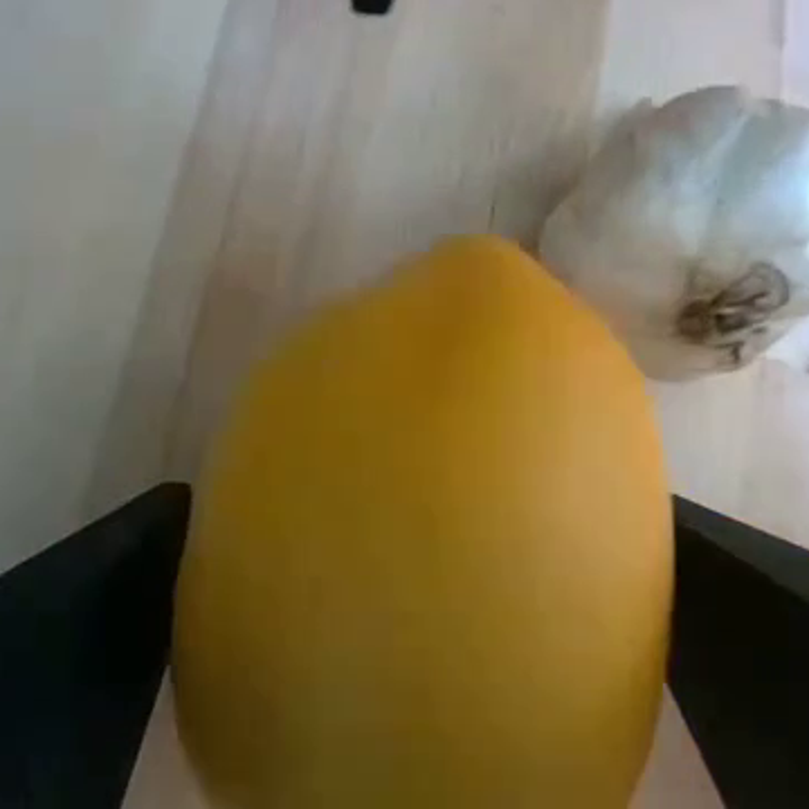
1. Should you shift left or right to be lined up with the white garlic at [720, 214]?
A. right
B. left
A
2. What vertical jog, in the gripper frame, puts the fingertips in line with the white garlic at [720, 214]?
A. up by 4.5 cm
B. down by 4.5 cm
A
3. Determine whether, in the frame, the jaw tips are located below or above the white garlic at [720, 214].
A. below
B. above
A
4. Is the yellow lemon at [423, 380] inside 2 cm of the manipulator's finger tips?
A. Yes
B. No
B
